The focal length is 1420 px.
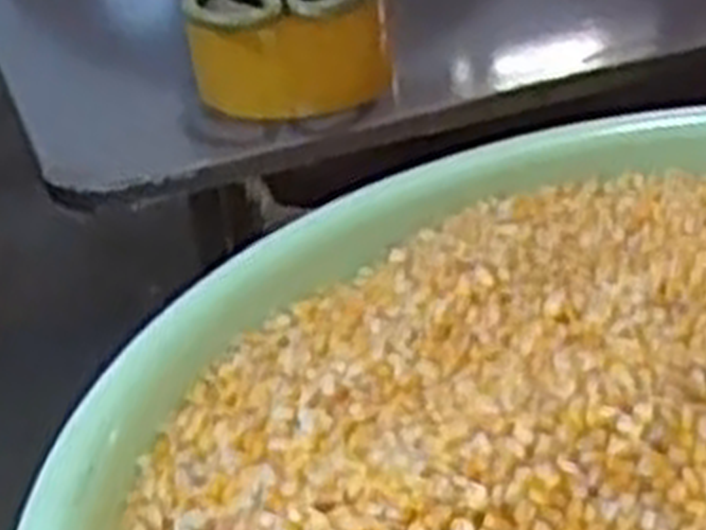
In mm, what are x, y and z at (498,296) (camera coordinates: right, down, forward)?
(69, 15, 668)

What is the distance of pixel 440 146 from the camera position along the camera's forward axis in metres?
0.824

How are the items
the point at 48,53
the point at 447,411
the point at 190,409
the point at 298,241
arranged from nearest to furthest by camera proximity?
the point at 447,411 < the point at 190,409 < the point at 298,241 < the point at 48,53

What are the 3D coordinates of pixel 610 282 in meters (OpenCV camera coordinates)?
(0.123, 0.009, 0.677)

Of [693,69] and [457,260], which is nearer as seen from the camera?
[457,260]

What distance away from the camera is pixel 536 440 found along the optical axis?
555 millimetres

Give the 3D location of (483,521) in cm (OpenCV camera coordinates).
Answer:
(4.8, 9.5, 53.1)

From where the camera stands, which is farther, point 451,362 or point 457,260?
point 457,260

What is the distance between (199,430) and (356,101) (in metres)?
0.259

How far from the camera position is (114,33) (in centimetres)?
121.9

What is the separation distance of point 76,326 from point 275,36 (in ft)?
3.473

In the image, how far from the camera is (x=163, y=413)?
676mm

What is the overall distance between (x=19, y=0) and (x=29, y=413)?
677mm

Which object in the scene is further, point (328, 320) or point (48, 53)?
point (48, 53)

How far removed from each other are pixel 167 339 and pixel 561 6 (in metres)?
0.760

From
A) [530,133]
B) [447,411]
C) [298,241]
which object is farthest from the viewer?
[530,133]

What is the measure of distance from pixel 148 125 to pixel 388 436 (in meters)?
0.759

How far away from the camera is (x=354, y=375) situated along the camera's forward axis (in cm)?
63.0

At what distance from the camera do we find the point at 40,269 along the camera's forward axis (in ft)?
5.844

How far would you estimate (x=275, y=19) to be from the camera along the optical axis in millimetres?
763

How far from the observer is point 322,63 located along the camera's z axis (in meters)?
0.798

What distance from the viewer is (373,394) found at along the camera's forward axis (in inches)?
24.38

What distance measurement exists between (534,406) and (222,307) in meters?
0.201
